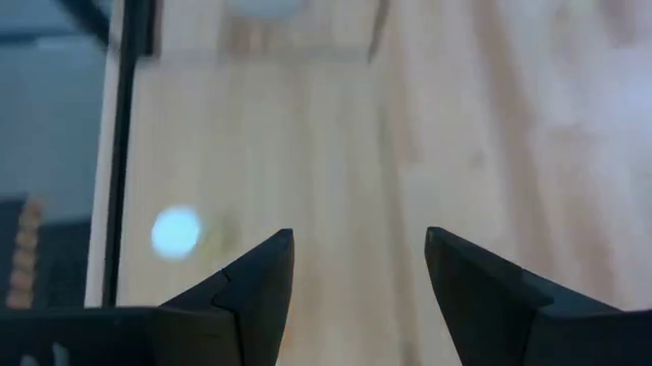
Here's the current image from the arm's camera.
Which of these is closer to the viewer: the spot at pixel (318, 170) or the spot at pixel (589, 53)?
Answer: The spot at pixel (318, 170)
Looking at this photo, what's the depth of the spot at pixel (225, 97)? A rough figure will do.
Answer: 262 mm
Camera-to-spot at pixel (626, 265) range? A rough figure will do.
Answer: 278 mm
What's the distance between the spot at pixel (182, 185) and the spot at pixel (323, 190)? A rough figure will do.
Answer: 105 mm
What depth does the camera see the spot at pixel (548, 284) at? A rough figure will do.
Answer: 67 mm
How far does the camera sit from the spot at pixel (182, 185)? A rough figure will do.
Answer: 246 mm
